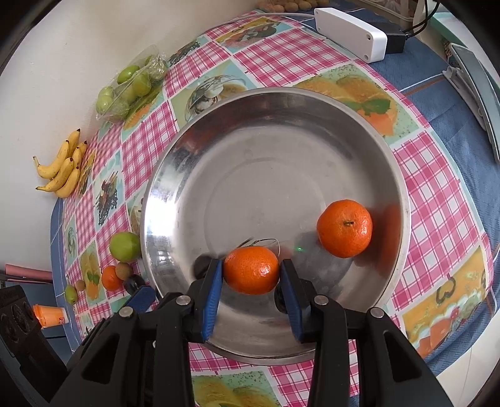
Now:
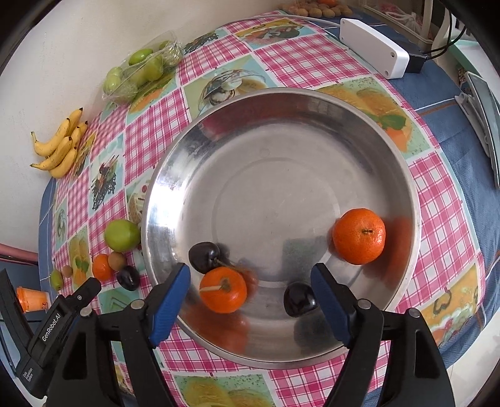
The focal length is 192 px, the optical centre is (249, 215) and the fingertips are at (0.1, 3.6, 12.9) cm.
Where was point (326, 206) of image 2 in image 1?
[311, 201]
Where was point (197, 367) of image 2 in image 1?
[202, 366]
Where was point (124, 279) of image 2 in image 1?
[134, 287]
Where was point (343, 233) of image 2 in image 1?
[325, 227]
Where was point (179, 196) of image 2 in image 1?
[173, 205]
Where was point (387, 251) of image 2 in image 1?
[378, 241]
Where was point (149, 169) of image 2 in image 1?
[145, 182]
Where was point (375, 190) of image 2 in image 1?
[360, 180]
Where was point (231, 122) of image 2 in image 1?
[214, 129]
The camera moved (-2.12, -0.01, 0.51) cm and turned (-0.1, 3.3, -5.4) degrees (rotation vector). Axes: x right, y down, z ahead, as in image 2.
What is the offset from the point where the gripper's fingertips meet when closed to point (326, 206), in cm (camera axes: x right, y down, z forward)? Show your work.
Match in image 1: (311, 201)
Lens distortion: too large to triangulate
Depth ≈ 15.4 cm
Right of the camera ≈ 6.6 cm
Down from the camera ≈ -0.8 cm
Offset = (right, down, depth) - fingertips = (6.6, -0.8, 15.4) - (0.1, 3.6, 12.9) = (6.5, -4.4, 2.5) cm
Is that point where the fingertips would close? no
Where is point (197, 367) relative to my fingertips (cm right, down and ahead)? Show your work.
Match in image 1: (202, 366)
Lens distortion: too large to triangulate
Depth ≈ 15.5 cm
Right of the camera ≈ -5.7 cm
Down from the camera ≈ 16.6 cm
Offset = (right, down, depth) - fingertips = (-5.7, 16.6, 15.5) - (0.1, 3.6, 12.9) = (-5.8, 13.0, 2.6) cm
Is that point where the fingertips would close? no
